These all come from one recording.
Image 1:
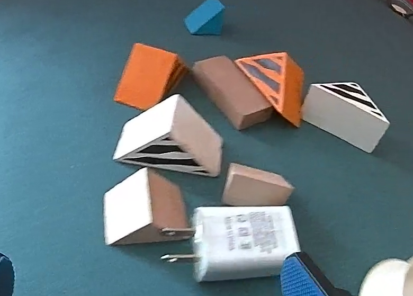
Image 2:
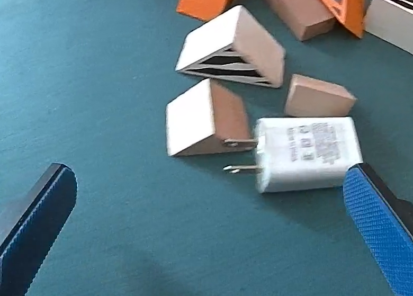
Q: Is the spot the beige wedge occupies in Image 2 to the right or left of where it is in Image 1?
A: Right
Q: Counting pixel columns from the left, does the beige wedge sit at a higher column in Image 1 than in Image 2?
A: No
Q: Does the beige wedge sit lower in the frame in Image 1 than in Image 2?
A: Yes
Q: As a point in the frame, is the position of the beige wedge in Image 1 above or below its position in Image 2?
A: Below
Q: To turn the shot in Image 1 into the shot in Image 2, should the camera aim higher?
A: No
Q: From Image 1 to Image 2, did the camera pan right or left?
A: Left
